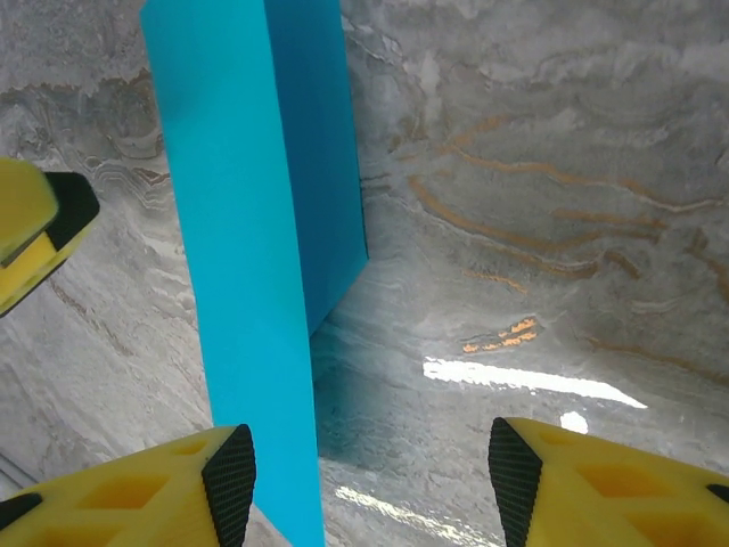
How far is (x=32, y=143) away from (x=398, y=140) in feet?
0.850

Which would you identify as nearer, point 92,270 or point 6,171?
point 6,171

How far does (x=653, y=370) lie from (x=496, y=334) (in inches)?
1.44

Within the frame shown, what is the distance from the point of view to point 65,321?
1.010ft

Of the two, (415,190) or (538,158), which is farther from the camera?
(415,190)

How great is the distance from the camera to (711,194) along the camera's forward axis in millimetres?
86

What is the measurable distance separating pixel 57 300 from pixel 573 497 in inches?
13.65

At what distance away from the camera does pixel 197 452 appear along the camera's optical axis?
0.253ft

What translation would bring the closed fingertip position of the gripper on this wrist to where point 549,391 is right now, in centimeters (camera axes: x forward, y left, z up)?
(2.2, -4.7, 0.5)

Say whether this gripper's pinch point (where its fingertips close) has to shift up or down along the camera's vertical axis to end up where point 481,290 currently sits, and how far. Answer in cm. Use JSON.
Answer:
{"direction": "up", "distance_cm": 3.1}

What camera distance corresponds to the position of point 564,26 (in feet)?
0.308

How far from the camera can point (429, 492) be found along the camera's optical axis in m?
0.148

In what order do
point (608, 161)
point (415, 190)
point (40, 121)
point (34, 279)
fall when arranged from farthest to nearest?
point (40, 121) → point (34, 279) → point (415, 190) → point (608, 161)

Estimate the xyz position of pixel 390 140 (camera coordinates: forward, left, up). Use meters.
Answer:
(0.125, -0.007, 0.037)

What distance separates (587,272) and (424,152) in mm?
51

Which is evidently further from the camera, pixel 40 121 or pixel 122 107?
pixel 40 121

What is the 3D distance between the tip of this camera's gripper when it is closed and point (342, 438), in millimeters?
79

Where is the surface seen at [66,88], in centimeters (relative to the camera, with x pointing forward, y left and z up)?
(22.6, 15.4, 9.5)

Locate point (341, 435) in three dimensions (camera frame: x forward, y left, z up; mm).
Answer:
(167, 9, -61)

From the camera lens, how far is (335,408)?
0.165 meters

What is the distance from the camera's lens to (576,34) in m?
0.093

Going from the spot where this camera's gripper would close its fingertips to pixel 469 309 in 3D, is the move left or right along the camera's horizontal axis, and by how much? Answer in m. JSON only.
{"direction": "right", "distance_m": 0.028}

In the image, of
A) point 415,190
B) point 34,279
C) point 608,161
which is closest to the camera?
point 608,161

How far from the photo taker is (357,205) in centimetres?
13.3

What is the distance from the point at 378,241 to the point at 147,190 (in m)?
0.129

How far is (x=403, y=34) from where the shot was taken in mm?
115

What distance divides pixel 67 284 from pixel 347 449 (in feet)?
0.762
